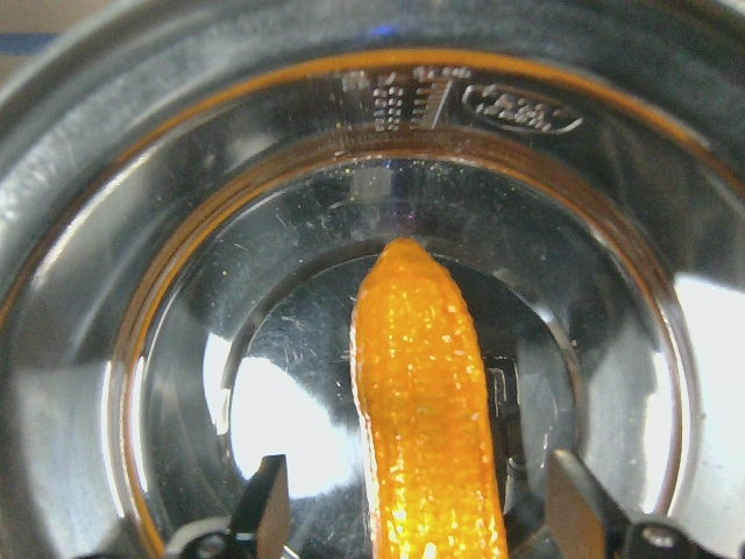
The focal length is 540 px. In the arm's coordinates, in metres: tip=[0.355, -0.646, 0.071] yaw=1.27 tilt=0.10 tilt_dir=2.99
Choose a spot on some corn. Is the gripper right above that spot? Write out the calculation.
Corn: pixel (417, 367)
Where the gripper would land: (415, 478)
Offset right in the image ≈ 0.001 m
Offset up in the image ≈ 0.035 m
Image right, in the arm's axes = (cos(yaw), sin(yaw)) = (cos(1.27), sin(1.27)) = (0.296, 0.955)
Image up, in the arm's axes = (-sin(yaw), cos(yaw)) = (-0.955, 0.296)
Move = offset right × image right + offset up × image up = 0.001 × (0.296, 0.955) + 0.035 × (-0.955, 0.296) = (-0.033, 0.011) m
New position = tip + move = (0.355, -0.646) + (-0.033, 0.011) = (0.322, -0.635) m
Distance to move = √((-0.033)² + 0.011²) = 0.035 m
Lined up (within 0.02 m)? 0.035 ≥ 0.02, so no
